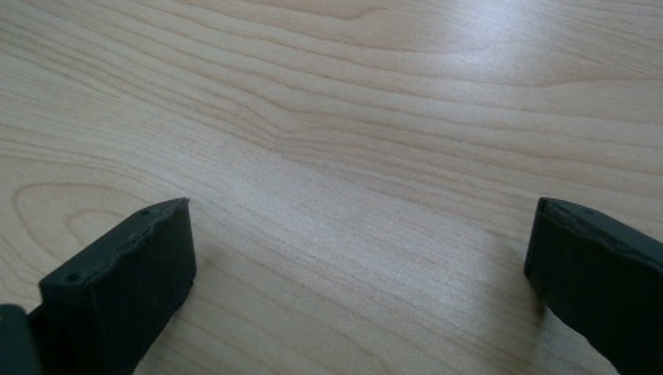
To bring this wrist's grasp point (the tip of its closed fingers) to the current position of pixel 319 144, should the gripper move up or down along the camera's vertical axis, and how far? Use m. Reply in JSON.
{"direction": "up", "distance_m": 0.021}

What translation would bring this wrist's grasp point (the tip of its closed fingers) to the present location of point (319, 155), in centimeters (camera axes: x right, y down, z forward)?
(-1.2, -1.7, 0.0)

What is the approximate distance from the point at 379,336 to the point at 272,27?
0.406 ft

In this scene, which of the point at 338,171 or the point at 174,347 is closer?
the point at 174,347

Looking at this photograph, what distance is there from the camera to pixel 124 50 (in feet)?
0.45

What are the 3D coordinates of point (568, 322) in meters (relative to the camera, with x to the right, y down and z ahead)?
(0.051, 0.029, 0.072)

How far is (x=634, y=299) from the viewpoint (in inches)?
2.29

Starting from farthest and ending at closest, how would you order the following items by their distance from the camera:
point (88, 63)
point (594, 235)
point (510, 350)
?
point (88, 63)
point (510, 350)
point (594, 235)

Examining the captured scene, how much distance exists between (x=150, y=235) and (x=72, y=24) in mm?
132

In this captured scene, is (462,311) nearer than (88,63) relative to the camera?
Yes

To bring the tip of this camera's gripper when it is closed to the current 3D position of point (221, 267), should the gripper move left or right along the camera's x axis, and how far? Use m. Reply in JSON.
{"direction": "left", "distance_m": 0.040}

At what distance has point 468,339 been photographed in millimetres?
87

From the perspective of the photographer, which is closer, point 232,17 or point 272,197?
point 272,197

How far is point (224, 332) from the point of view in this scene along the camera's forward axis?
0.289 feet

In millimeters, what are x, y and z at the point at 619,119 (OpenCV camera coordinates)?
(102, -24, 119)

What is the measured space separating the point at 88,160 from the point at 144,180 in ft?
0.07

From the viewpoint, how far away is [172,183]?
0.355 feet

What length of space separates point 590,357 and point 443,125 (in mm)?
77

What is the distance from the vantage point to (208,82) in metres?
0.13

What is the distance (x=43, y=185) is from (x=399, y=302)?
0.12 m

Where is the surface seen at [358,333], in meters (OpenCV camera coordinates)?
(0.007, 0.038, 0.088)

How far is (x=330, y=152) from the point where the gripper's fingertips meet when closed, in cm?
2.0

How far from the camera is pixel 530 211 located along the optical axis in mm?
103

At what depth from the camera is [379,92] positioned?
0.409 ft

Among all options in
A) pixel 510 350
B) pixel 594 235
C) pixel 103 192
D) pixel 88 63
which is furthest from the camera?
pixel 88 63

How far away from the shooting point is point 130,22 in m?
0.14

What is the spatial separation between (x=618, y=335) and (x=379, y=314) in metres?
0.05
